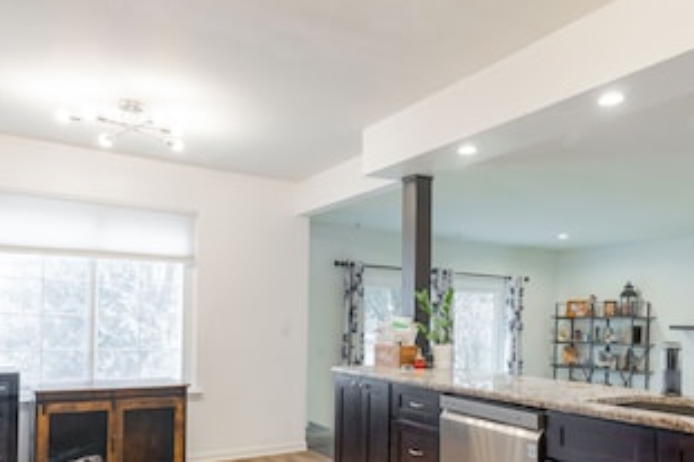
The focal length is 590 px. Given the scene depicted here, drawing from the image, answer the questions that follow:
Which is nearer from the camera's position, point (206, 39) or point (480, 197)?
point (206, 39)

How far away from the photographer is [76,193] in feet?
15.8

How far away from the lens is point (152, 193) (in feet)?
16.7

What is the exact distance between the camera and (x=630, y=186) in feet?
16.4

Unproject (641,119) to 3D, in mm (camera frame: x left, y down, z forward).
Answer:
(-1698, -617, 3453)

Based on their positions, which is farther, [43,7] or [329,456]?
[329,456]

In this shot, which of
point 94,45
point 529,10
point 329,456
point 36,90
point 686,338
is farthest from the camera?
point 686,338

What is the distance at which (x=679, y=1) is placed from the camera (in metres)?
2.25

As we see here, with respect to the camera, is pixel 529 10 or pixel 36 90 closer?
pixel 529 10

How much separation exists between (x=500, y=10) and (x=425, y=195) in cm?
163

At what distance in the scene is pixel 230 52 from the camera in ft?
10.4

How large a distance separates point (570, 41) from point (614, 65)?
12.0 inches

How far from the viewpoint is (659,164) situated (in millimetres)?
4343

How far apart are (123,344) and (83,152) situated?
153 cm

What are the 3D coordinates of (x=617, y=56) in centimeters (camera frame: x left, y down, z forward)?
(-108, -67, 245)

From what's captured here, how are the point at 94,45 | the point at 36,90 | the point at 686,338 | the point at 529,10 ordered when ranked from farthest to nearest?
1. the point at 686,338
2. the point at 36,90
3. the point at 94,45
4. the point at 529,10

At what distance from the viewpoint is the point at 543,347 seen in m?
8.60

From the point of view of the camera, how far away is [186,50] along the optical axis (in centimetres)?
316

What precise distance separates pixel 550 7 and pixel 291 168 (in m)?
3.02

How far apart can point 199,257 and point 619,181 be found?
357cm

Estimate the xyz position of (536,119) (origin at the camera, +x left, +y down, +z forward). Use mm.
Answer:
(-920, -514, 2927)

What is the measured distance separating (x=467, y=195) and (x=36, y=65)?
11.3ft

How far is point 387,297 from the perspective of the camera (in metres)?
7.20
